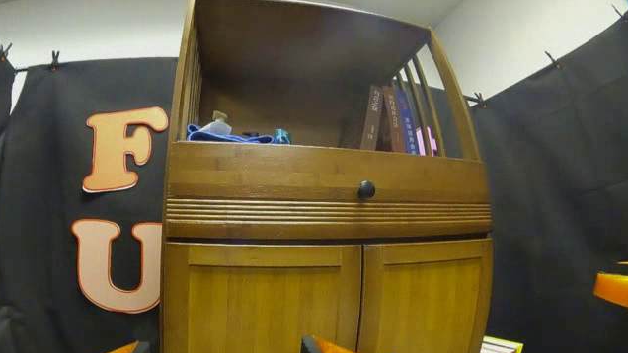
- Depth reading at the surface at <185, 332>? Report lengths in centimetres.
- about 34.1cm
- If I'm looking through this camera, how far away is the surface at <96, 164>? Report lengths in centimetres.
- about 79.4cm
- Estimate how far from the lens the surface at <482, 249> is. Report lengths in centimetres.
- about 49.5cm
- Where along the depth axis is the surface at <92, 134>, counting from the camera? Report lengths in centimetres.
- about 80.9cm
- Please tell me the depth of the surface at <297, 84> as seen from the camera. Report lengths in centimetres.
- about 95.0cm
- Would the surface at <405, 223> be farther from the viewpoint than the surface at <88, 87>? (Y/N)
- N
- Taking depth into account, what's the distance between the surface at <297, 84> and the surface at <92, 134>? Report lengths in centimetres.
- about 67.9cm
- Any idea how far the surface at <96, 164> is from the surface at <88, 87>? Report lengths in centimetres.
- about 35.8cm
